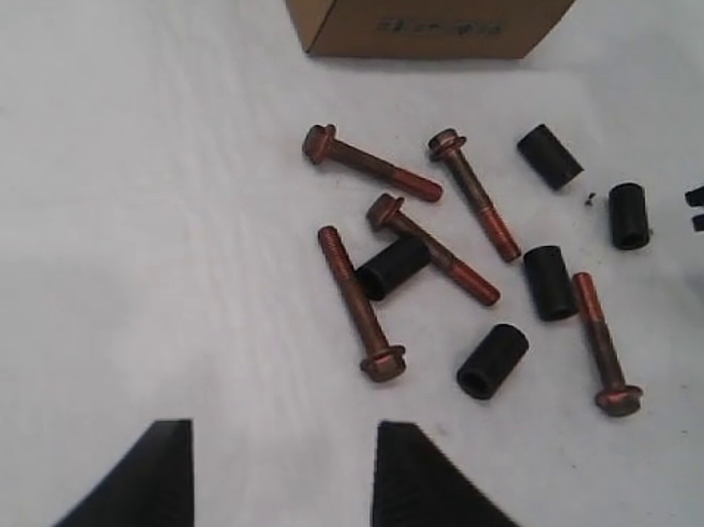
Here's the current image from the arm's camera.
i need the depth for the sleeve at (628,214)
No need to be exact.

0.40 m.

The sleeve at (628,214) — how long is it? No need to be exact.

0.04 m.

